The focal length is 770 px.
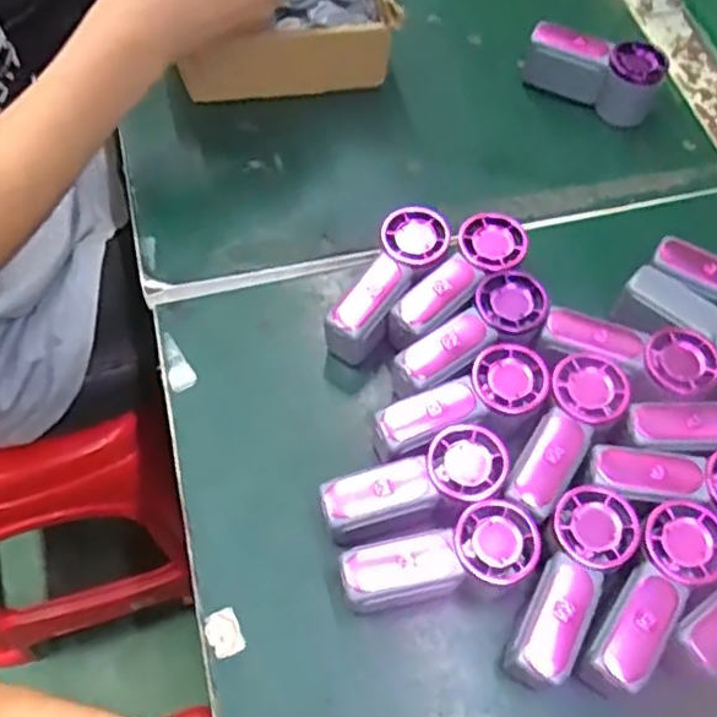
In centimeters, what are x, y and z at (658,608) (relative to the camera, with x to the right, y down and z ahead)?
(13.7, 11.4, 35.1)

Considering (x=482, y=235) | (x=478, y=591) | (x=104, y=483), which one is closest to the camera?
(x=478, y=591)

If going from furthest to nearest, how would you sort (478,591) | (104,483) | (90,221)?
(104,483)
(90,221)
(478,591)

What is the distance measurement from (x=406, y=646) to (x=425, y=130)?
0.341m

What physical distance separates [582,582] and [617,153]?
33.0 cm

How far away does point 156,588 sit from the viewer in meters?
0.978

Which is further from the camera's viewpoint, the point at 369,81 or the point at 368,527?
the point at 369,81

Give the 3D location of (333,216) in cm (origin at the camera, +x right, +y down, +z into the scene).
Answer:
(-1.6, -9.2, 49.9)

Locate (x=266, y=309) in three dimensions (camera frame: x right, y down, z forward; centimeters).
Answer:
(-5.6, -3.0, 46.8)

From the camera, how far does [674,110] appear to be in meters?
0.567

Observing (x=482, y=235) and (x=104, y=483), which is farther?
(x=104, y=483)

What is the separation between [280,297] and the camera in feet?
1.548

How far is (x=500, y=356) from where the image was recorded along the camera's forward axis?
0.410m

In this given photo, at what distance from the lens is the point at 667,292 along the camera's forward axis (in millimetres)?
433

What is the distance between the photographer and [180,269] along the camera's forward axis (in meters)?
0.473

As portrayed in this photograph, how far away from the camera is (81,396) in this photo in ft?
2.083

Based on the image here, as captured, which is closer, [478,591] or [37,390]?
[478,591]

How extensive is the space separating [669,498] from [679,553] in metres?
0.026

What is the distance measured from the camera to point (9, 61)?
2.040 feet

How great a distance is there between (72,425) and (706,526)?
51.9cm

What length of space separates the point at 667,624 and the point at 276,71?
407 millimetres

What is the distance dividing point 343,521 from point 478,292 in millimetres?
149

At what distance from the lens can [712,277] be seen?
1.435 feet
